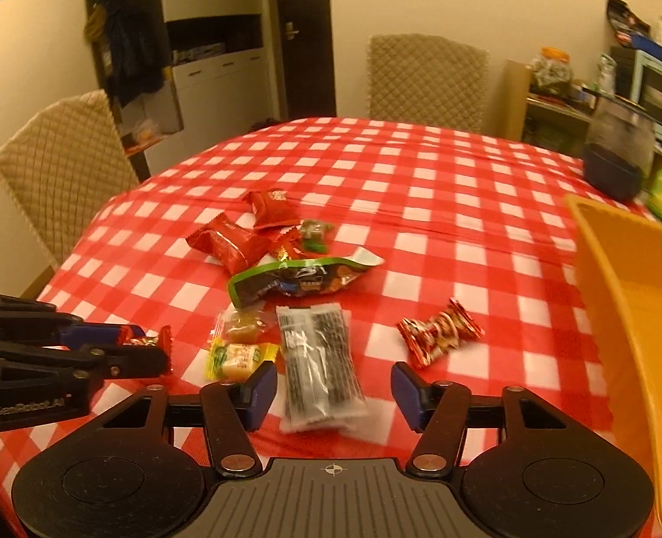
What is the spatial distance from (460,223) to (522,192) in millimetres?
145

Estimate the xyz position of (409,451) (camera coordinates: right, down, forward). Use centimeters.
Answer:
(4.3, 9.7, 15.2)

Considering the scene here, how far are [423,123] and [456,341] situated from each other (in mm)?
1074

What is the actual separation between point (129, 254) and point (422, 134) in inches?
19.58

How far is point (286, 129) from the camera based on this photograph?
1.946 ft

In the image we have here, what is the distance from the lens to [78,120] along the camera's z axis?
652mm

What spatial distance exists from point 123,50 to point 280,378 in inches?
90.21

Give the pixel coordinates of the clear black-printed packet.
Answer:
[318, 363]

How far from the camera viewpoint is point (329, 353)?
7.16 inches

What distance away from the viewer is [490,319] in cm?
21.7

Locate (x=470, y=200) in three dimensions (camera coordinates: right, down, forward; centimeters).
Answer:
(16.0, -8.1, 34.9)

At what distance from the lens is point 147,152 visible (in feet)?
5.864

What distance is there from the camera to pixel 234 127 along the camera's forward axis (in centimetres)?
254.2

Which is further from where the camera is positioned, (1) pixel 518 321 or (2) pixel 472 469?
(1) pixel 518 321

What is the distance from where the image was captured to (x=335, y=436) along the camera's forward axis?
162mm

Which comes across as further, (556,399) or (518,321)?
(518,321)

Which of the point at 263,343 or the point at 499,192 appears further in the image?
the point at 499,192

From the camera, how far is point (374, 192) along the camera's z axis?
366 millimetres
